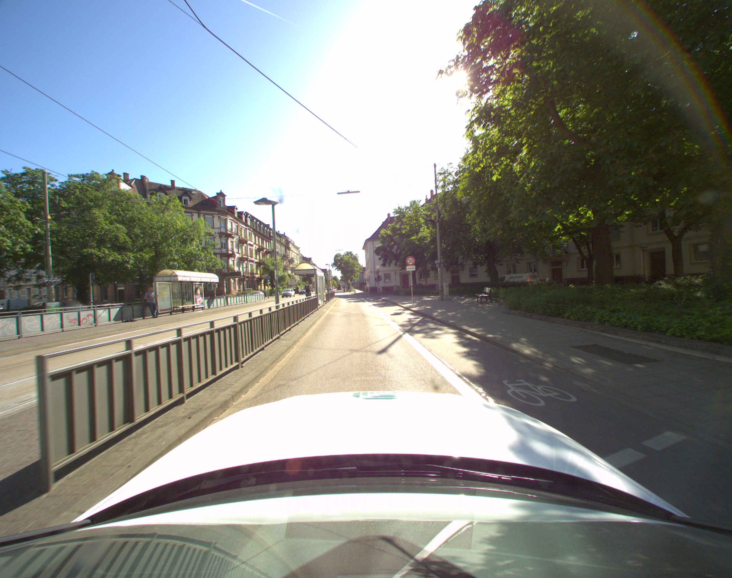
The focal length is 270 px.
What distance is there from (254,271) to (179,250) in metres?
32.1

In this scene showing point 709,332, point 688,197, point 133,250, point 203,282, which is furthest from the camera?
point 133,250

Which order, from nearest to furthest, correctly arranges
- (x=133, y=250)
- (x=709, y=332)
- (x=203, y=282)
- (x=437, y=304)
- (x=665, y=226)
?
1. (x=709, y=332)
2. (x=665, y=226)
3. (x=437, y=304)
4. (x=203, y=282)
5. (x=133, y=250)

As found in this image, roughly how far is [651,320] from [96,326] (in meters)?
19.8

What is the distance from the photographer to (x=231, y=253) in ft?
163

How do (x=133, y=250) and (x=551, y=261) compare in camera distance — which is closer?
(x=133, y=250)

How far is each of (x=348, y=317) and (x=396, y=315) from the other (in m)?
2.35

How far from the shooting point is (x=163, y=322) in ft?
47.0

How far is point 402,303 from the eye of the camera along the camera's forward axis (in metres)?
19.4

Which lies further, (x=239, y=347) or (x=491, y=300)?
(x=491, y=300)

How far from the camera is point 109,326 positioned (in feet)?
40.7

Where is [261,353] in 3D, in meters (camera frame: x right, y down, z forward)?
(-2.33, 1.39, 5.82)

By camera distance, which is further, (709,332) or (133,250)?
(133,250)

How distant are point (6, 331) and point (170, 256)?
68.6ft

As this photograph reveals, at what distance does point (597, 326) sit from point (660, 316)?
1113 mm

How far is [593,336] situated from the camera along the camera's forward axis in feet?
20.8

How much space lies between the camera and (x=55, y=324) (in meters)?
10.9

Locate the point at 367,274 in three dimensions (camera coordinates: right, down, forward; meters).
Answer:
(-0.76, -2.84, 61.11)

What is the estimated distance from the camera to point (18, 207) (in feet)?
51.1

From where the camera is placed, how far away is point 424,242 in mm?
29460

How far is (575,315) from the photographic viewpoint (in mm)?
7675

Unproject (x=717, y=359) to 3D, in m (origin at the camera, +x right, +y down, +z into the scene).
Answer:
(5.60, 1.14, 4.43)

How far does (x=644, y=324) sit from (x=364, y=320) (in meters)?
8.48
